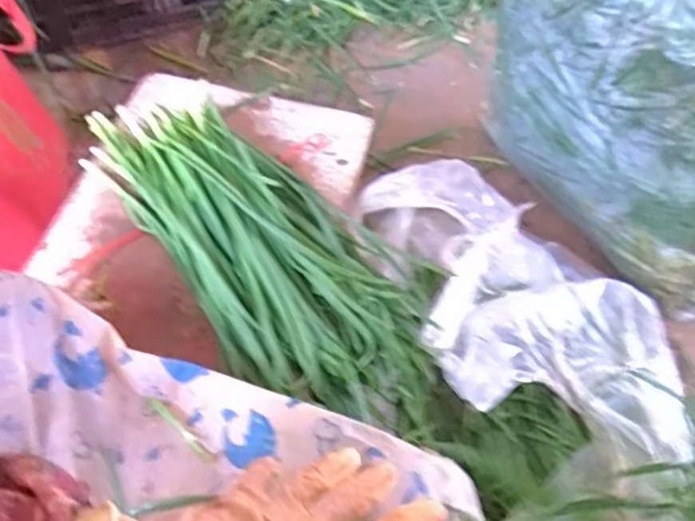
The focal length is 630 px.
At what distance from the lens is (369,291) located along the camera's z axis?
0.632 metres

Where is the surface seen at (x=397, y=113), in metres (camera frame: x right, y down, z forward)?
(0.097, -0.286, 1.226)

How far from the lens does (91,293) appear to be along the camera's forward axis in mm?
659

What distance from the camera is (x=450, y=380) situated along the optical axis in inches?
24.59

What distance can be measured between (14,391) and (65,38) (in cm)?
91.0

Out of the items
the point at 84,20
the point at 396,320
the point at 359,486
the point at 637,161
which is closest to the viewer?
the point at 359,486

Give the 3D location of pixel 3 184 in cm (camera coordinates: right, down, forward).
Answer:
(-43.9, -9.6, 80.2)

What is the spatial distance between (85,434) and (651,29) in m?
0.705

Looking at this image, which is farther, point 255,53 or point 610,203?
point 255,53

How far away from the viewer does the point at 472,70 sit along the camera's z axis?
1.206 m

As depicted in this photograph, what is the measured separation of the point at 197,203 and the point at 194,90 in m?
0.198

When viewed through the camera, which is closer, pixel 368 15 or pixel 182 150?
pixel 182 150

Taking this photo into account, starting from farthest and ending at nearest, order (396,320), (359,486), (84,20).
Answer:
(84,20)
(396,320)
(359,486)

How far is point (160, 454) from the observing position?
50.2 cm

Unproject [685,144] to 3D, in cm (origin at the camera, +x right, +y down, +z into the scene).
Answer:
(39.1, -13.4, 72.5)

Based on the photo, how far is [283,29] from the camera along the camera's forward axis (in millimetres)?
1220

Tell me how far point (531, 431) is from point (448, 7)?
86.8cm

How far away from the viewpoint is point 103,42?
1177mm

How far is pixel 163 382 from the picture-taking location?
53.6 centimetres

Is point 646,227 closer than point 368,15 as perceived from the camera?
Yes

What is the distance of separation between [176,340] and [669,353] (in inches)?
23.17

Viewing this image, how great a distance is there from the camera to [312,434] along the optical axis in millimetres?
452

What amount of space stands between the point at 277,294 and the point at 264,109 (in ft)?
0.966
